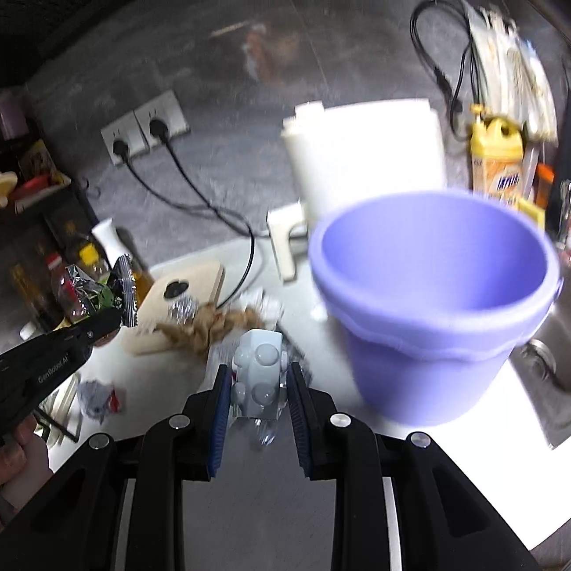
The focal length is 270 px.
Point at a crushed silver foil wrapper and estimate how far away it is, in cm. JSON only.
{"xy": [182, 310], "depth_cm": 38.5}
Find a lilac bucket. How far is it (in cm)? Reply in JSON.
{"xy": [436, 282], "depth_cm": 25.4}
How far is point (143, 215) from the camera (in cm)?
52.4
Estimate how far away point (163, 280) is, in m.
0.582
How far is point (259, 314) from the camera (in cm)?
41.1
